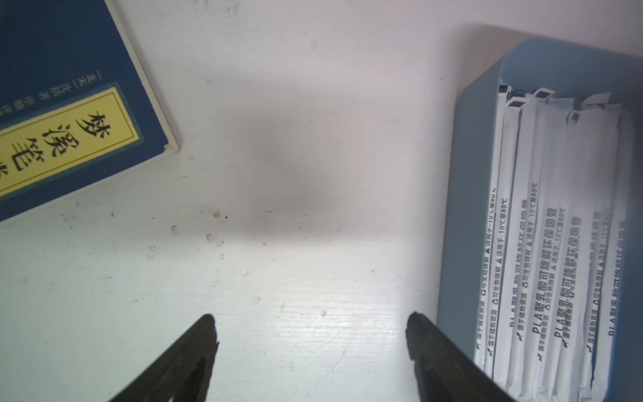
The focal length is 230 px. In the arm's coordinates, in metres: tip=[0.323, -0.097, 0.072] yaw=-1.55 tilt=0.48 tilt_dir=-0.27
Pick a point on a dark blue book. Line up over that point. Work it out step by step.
Dark blue book: at (70, 87)
Where the gripper would land: (305, 273)
Gap right in the image ~ -0.133 m
Gap up in the image ~ 0.109 m
Image right, in the arm's axes = (cos(yaw), sin(yaw)) = (cos(-1.55), sin(-1.55)) = (0.021, -1.000)
Image up, in the arm's axes = (-sin(yaw), cos(yaw)) = (1.000, 0.021)
Move = gap right * image right + gap up * image up = -0.133 * (0.021, -1.000) + 0.109 * (1.000, 0.021) = (0.106, 0.135) m
Target = tip + move = (0.323, -0.097) + (0.106, 0.135) = (0.429, 0.038) m
Distance to move = sqrt(0.106**2 + 0.135**2) = 0.172 m
Lined up before moving (within 0.02 m)? 0.172 >= 0.02, so no
